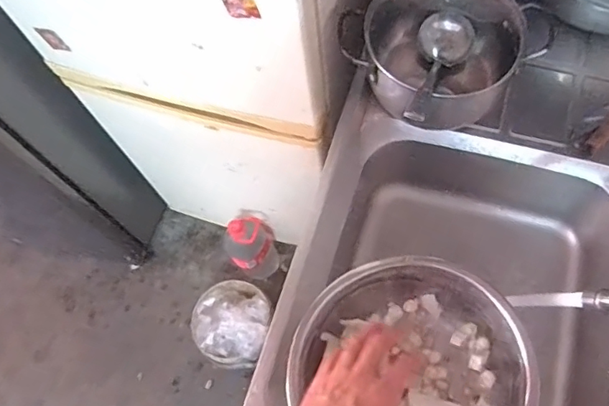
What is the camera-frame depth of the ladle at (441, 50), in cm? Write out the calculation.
Edge pixels: (469, 19), (403, 117)
Physical size across the view ≈ 17.4 cm
Size in the image = √((469 - 403)² + (117 - 19)²) = 118 px
Focal length ≈ 500 px
Depth = focal length × physical size / size in the image = 500 × 17.4 / 118 = 73.7 cm
